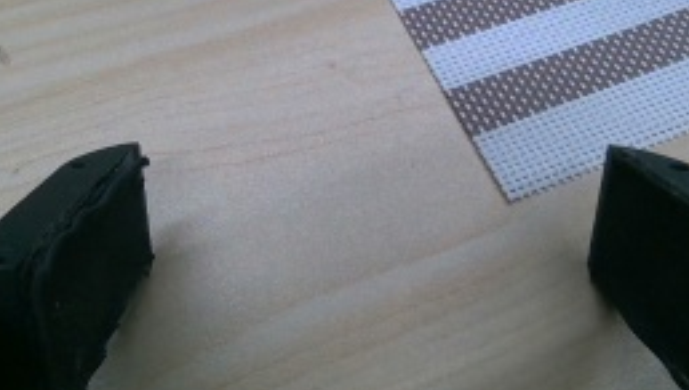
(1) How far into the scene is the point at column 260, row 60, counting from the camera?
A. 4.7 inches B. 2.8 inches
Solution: A
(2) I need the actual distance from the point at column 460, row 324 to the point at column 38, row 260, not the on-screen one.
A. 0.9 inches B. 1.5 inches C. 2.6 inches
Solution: C
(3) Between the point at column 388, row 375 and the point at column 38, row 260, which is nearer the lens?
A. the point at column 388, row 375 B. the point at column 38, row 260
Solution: B
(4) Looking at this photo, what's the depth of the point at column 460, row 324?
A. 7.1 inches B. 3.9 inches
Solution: B
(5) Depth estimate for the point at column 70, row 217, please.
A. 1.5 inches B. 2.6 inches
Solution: B
